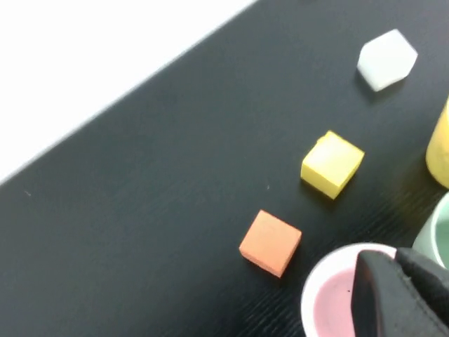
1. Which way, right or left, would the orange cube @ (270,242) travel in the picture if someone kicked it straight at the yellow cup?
right
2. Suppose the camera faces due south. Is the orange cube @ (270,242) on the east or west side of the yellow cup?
east
